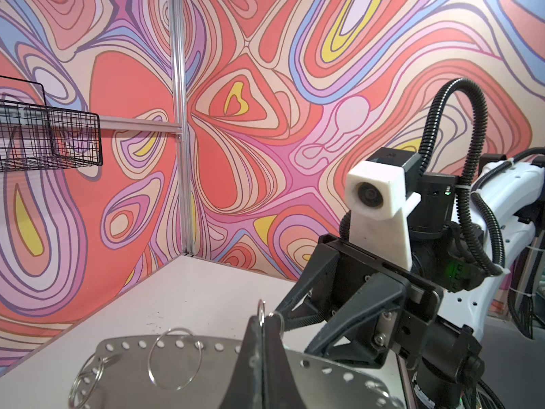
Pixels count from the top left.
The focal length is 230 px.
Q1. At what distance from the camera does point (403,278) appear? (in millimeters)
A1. 172 mm.

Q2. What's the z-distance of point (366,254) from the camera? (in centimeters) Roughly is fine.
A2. 20 cm.

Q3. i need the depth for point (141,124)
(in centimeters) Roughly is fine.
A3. 66 cm.

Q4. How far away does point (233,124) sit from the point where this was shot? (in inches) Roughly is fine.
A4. 30 in.

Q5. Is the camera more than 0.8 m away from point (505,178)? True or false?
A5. False.

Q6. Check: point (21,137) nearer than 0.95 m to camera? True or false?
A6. True.

